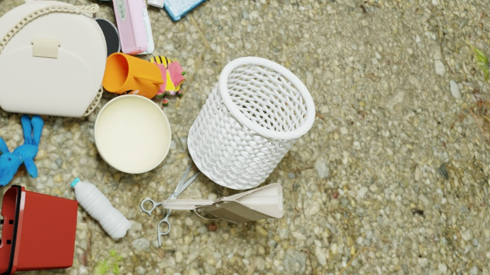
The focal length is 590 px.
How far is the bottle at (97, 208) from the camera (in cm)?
108.5
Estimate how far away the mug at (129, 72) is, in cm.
113.4
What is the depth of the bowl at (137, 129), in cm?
112.8
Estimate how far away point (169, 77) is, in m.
1.189
